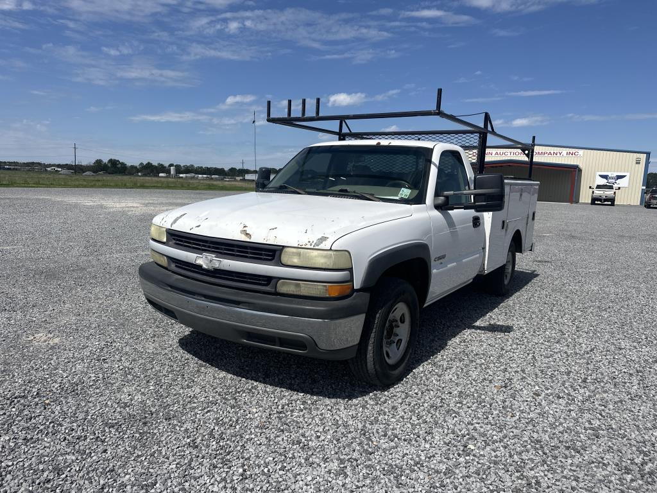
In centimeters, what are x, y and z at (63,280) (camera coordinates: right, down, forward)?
(-355, 46, 638)

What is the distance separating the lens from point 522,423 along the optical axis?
306 centimetres

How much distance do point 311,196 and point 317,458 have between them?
2211mm

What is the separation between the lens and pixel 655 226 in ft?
59.4

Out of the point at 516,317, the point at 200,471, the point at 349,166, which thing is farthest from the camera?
the point at 516,317

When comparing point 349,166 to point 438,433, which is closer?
point 438,433

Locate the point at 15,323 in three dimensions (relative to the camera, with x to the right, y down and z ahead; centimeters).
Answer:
(-307, 75, 466)

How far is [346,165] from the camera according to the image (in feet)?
14.8

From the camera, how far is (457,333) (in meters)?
4.76

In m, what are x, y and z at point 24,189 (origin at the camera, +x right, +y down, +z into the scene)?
(-17.10, -3.20, 26.78)

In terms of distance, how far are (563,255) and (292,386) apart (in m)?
8.39

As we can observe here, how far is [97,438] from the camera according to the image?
2758 mm

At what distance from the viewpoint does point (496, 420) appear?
308cm

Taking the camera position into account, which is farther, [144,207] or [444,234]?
[144,207]

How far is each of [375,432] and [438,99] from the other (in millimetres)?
3257

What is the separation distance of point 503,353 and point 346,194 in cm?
199

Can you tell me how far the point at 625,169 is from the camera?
45719mm

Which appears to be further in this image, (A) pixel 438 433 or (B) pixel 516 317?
(B) pixel 516 317

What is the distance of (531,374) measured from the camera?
12.5ft

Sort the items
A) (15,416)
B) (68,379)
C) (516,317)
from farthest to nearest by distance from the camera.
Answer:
(516,317)
(68,379)
(15,416)

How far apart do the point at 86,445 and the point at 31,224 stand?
11135 millimetres

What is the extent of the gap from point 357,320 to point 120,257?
20.5ft

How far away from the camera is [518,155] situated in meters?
45.8
